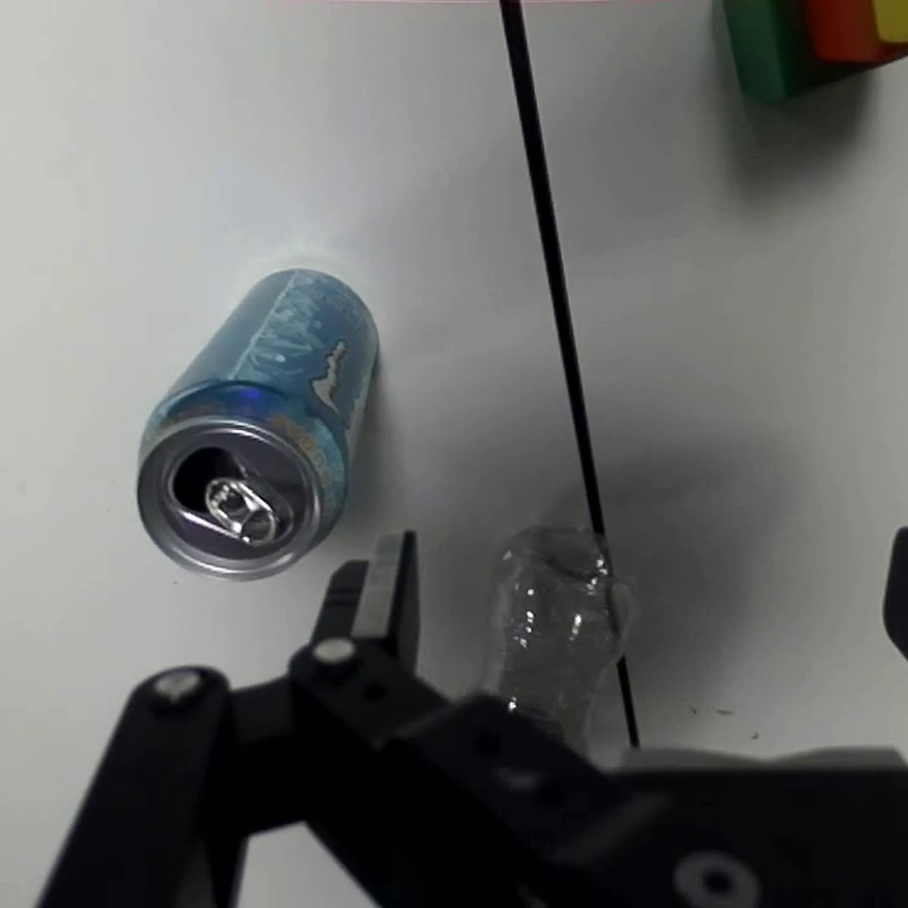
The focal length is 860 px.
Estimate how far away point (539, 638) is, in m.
0.42
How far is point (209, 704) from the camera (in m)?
0.10
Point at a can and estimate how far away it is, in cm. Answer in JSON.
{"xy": [252, 430], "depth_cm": 24.9}
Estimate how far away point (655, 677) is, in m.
0.50
